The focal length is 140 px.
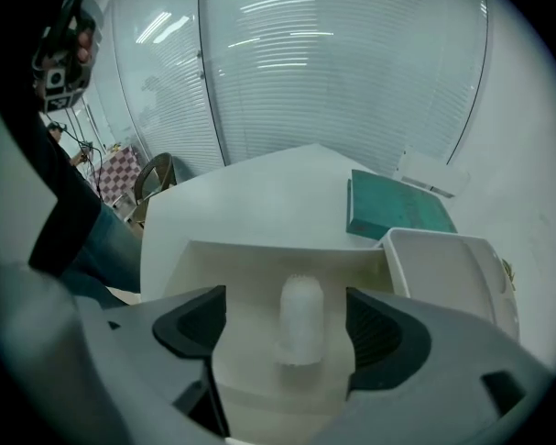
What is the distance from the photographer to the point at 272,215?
252mm

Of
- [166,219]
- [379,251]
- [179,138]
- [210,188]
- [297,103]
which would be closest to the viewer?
[379,251]

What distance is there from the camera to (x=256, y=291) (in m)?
0.165

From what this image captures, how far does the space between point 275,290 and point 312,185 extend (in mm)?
238

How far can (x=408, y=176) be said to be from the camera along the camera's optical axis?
0.365 meters

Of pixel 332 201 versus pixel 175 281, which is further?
pixel 332 201

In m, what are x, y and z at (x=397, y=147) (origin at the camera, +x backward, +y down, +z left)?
(-0.368, -0.274, -0.430)

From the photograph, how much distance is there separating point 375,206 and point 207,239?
29.2 centimetres

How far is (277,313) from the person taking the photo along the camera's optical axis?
14.9cm

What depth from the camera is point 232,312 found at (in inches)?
5.85

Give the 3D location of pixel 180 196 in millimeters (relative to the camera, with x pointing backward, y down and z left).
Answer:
(-307, -64, 245)

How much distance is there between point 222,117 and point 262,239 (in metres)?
0.701

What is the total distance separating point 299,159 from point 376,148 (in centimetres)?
30.8

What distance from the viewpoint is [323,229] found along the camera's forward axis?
22.6 centimetres

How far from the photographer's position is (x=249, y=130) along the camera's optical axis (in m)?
0.576

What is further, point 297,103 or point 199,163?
point 199,163

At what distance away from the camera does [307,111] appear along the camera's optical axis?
0.428 m

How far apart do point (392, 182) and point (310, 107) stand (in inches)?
15.44

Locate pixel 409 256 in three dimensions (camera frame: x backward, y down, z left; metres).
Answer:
(-0.119, 0.039, -0.151)

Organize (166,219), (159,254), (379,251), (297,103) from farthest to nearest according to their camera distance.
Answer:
(297,103) > (166,219) > (159,254) > (379,251)

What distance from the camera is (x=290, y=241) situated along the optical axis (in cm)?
21.4

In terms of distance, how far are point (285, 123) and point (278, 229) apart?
49.4 cm

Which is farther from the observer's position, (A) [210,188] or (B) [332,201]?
(A) [210,188]
